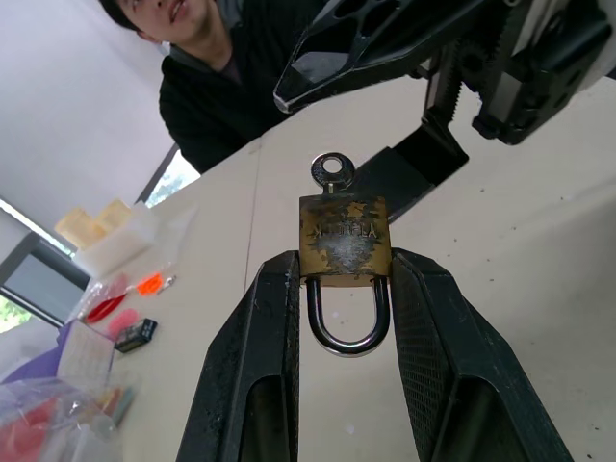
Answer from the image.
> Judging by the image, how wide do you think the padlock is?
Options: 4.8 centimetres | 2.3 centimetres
2.3 centimetres
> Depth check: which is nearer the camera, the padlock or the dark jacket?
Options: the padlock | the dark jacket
the padlock
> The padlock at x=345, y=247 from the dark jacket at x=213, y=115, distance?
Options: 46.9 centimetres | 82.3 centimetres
82.3 centimetres
